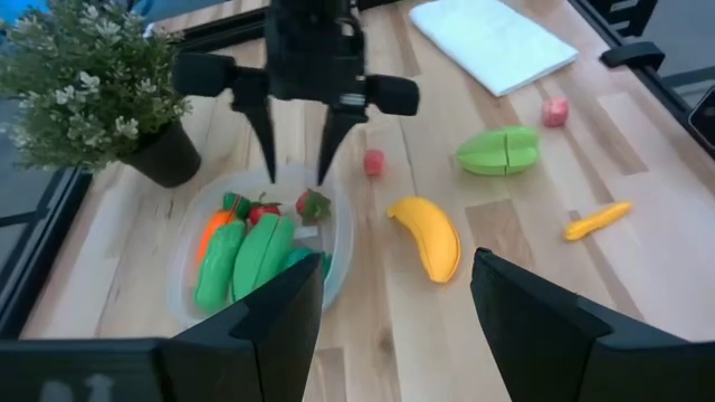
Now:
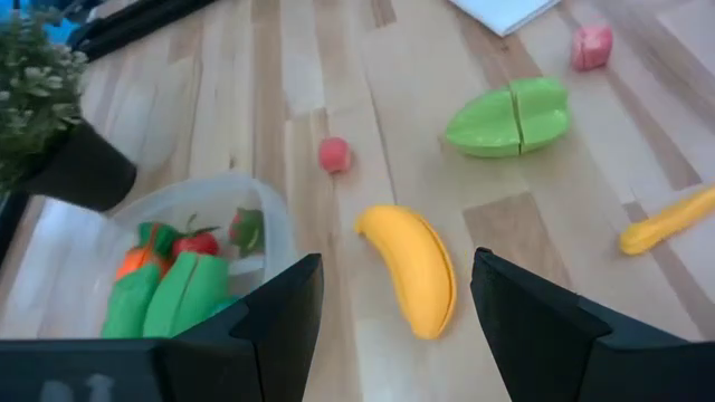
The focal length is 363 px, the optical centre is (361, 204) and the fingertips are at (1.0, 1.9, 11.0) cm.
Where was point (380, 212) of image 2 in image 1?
[411, 200]
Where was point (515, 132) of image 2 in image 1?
[504, 158]
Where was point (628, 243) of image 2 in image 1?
[568, 233]
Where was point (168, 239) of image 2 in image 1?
[246, 207]
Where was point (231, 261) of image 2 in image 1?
[296, 228]
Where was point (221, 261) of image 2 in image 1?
[293, 225]
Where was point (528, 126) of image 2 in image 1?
[512, 155]
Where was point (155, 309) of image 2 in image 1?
[243, 255]
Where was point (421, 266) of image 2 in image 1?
[439, 234]
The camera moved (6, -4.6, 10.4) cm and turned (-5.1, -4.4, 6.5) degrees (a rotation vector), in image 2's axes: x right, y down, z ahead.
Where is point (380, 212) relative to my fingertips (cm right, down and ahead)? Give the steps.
Match in image 1: (411, 200)
Lens distortion: small
With the camera's turn undone = (411, 200) rotated by (5.1, 4.4, -6.5) degrees = (437, 160)
Parallax in x = 437 - 380 = 57 px
Pixels from centre = 437 - 361 = 76 px
Depth = (focal length * move right - pixels from centre * move ahead) / parallax = (363 * 6 - 76 * 10.4) / 57 = (2178 - 790.4) / 57 = 1387.6 / 57 = 24.3 cm
Right of the camera = (x - centre x) * depth / focal length = (380 - 361) * 24.3 / 363 = 1.3 cm
Down from the camera = (y - centre y) * depth / focal length = (212 - 204) * 24.3 / 363 = 0.5 cm
Offset = (right, down, depth) - fingertips = (1.3, 0.5, 24.3) - (1.0, 1.9, 11.0) = (0.3, -1.4, 13.3) cm
Would closing now pinch that exact spot? no
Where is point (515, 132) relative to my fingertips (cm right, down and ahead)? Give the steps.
Match in image 1: (504, 158)
Lens distortion: small
With the camera's turn undone = (504, 158) rotated by (5.1, 4.4, -6.5) degrees = (532, 104)
Parallax in y = 104 - 132 = -28 px
Pixels from centre = 104 - 204 = -100 px
Depth = (focal length * move down - pixels from centre * move ahead) / parallax = (363 * (-4.6) - (-100) * 10.4) / (-28) = (-1669.8 - (-1040)) / (-28) = -629.8 / (-28) = 22.5 cm
Right of the camera = (x - centre x) * depth / focal length = (515 - 361) * 22.5 / 363 = 9.5 cm
Down from the camera = (y - centre y) * depth / focal length = (132 - 204) * 22.5 / 363 = -4.5 cm
Offset = (right, down, depth) - fingertips = (9.5, -4.5, 22.5) - (1.0, 1.9, 11.0) = (8.5, -6.4, 11.5) cm
Would closing now pinch that exact spot? no
